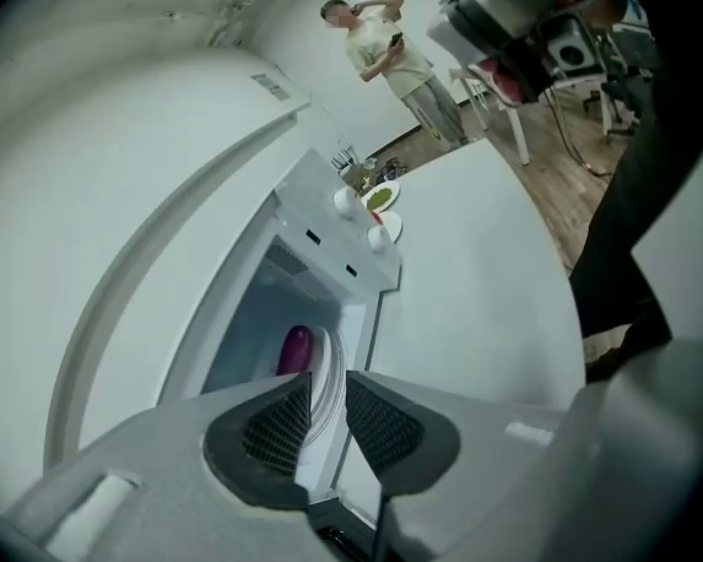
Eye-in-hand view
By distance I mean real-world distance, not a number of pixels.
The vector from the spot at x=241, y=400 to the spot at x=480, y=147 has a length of 62.7cm.
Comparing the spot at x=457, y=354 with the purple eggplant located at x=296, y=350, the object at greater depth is the purple eggplant located at x=296, y=350.
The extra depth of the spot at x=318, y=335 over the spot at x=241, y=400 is 22.8cm.
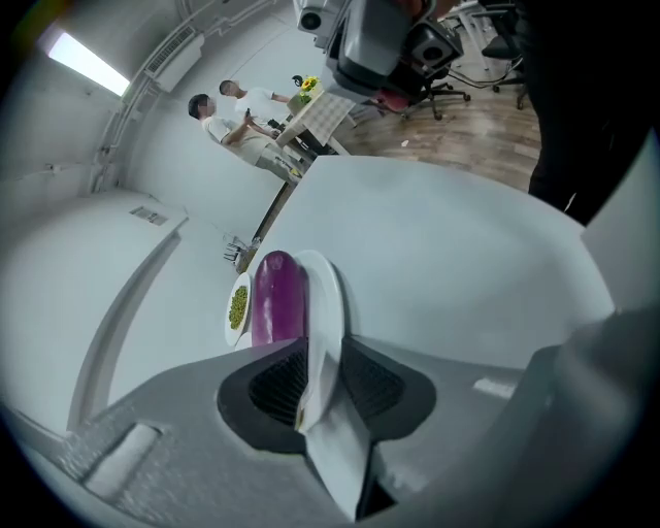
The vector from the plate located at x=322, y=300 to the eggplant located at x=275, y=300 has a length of 4.1cm.
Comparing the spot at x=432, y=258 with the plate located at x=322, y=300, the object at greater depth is the plate located at x=322, y=300.
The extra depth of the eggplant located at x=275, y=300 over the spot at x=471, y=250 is 5.6cm.
